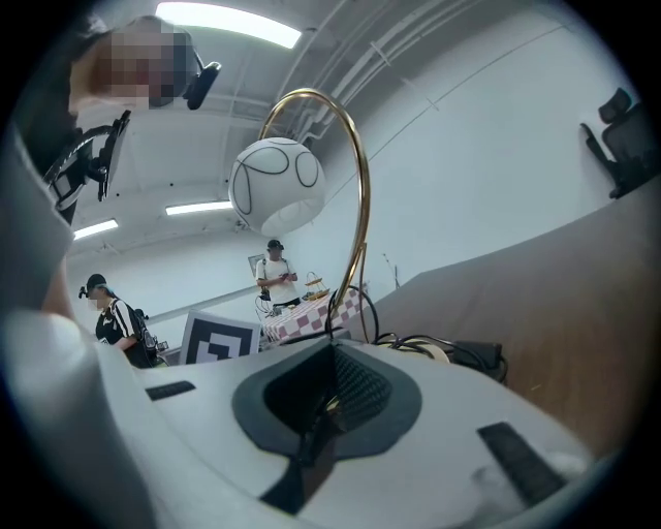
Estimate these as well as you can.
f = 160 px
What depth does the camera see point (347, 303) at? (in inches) 49.7
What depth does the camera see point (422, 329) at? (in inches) 9.8
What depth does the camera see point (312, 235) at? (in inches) 120.2
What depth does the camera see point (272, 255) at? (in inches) 86.0
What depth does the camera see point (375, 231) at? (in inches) 80.1
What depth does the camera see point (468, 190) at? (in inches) 44.3
